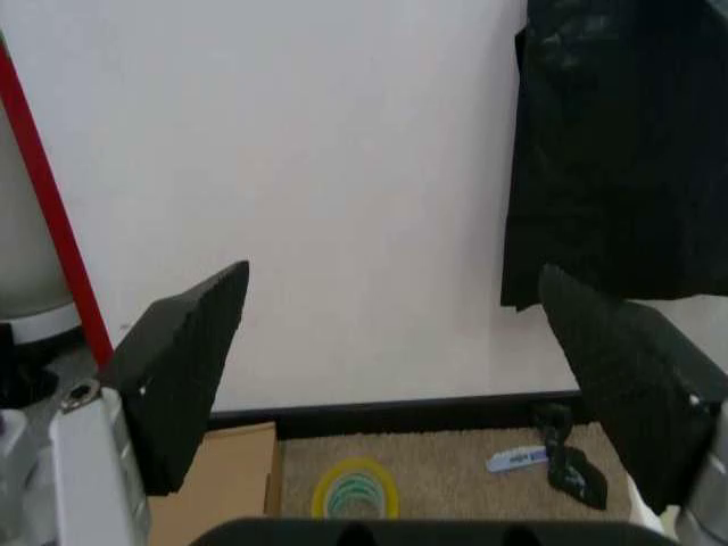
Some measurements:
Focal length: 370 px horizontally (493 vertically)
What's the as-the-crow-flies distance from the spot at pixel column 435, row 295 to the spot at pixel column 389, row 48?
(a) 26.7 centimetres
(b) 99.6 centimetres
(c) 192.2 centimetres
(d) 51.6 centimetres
a
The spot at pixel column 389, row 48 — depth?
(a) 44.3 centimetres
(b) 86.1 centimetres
a
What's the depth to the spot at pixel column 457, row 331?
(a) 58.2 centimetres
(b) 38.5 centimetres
a
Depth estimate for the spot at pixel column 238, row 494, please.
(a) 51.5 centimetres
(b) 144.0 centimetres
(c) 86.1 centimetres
a
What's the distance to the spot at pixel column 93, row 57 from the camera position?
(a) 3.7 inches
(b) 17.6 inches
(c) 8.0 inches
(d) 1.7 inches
b
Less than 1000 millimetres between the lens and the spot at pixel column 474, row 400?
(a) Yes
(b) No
a
